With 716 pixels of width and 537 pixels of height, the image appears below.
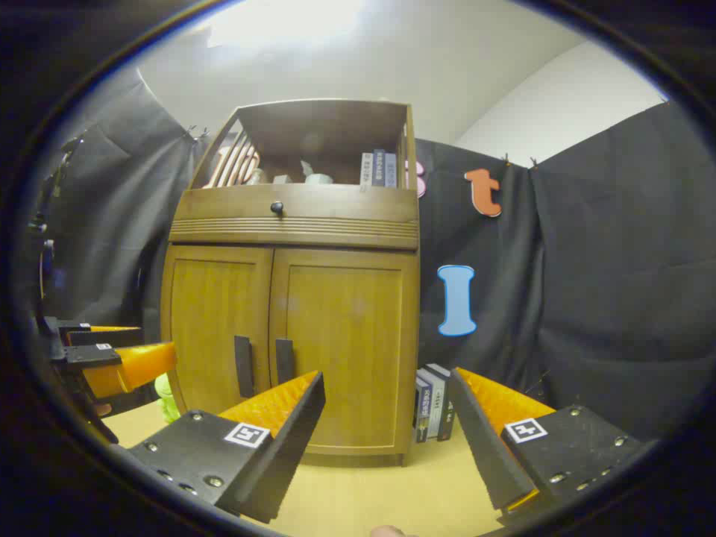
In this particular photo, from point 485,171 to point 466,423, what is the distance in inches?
48.56

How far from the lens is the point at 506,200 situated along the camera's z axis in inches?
36.98

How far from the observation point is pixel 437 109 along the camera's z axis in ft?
5.949

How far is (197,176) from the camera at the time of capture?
1.556 feet

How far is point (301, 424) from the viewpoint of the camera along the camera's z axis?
0.095 meters

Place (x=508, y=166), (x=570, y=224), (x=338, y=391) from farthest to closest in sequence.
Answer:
(x=508, y=166)
(x=570, y=224)
(x=338, y=391)

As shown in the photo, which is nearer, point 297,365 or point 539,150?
point 297,365

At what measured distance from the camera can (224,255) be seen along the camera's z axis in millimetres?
419

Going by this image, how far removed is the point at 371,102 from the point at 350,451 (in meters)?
1.074

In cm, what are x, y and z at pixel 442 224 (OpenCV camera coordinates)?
(33.4, -20.3, 89.5)

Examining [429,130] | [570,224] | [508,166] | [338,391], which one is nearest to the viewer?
[338,391]

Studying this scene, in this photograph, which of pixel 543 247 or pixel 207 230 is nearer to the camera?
pixel 207 230

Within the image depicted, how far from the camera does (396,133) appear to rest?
2.370 ft

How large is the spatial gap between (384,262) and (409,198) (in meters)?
0.166

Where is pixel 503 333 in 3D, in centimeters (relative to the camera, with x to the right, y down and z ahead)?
(58.4, 29.9, 81.0)

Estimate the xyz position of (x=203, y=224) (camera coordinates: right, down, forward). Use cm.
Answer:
(-33.0, -10.5, 42.3)

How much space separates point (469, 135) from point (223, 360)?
2.740 m

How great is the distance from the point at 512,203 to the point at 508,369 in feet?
2.854

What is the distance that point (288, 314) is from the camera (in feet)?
1.366

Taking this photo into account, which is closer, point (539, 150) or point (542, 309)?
point (542, 309)

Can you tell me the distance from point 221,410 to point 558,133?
6.857 feet

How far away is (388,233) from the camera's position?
17.69 inches

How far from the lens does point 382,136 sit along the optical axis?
747mm
